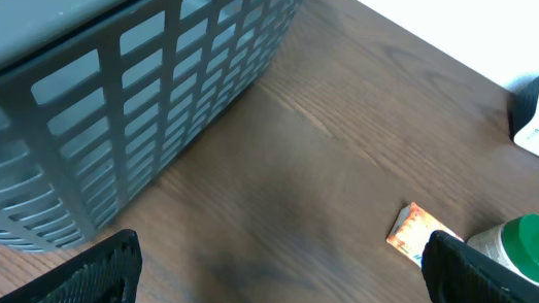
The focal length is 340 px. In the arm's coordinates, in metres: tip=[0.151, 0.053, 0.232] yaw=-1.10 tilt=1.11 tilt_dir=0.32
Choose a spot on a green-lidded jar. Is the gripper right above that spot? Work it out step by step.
Green-lidded jar: at (530, 248)
Where the gripper would land: below the picture
Error right in the picture: about 0.305 m
Error up in the picture: about 0.073 m
Picture right, in the arm's axes = (cos(yaw), sin(yaw)) = (cos(-1.10), sin(-1.10)) = (0.454, -0.891)
Picture up, in the arm's axes = (-sin(yaw), cos(yaw)) = (0.891, 0.454)
Move = error right * picture right + error up * picture up = 0.305 * (0.454, -0.891) + 0.073 * (0.891, 0.454) = (0.204, -0.239) m
New position = tip + move = (0.151, 0.053) + (0.204, -0.239) = (0.355, -0.186) m
Length of the move = sqrt(0.204^2 + (-0.239)^2) = 0.314 m
Lined up (within 0.02 m)? 0.314 >= 0.02, so no
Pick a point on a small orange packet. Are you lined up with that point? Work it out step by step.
Small orange packet: at (413, 230)
Where the gripper would land: below the picture
Error right in the picture: about 0.214 m
Error up in the picture: about 0.099 m
Picture right, in the arm's axes = (cos(yaw), sin(yaw)) = (cos(-1.10), sin(-1.10)) = (0.454, -0.891)
Picture up, in the arm's axes = (-sin(yaw), cos(yaw)) = (0.891, 0.454)
Move = error right * picture right + error up * picture up = 0.214 * (0.454, -0.891) + 0.099 * (0.891, 0.454) = (0.185, -0.146) m
New position = tip + move = (0.151, 0.053) + (0.185, -0.146) = (0.336, -0.093) m
Length of the move = sqrt(0.185^2 + (-0.146)^2) = 0.236 m
Lined up (within 0.02 m)? 0.236 >= 0.02, so no
